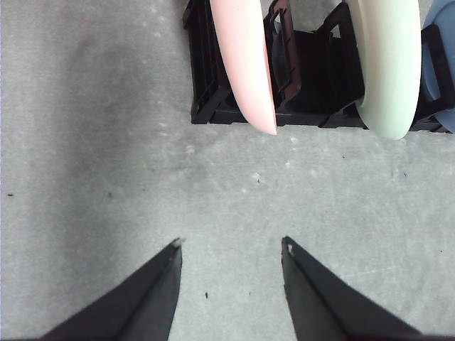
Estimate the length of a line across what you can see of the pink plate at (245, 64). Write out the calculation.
Real size ≈ 3.0 cm
Edges: (225, 69), (268, 63)
Apparent size = √((268 - 225)² + (69 - 63)²) = 43 px
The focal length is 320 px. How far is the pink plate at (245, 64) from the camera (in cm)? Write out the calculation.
Depth = focal length · real size / apparent size = 320 · 3.0 / 43 = 22.3 cm
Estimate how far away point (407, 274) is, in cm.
38.8
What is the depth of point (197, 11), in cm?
32.3
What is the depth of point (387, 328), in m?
0.069
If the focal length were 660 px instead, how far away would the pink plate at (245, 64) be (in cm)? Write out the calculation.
Depth = focal length · real size / apparent size = 660 · 3.0 / 43 = 46.0 cm
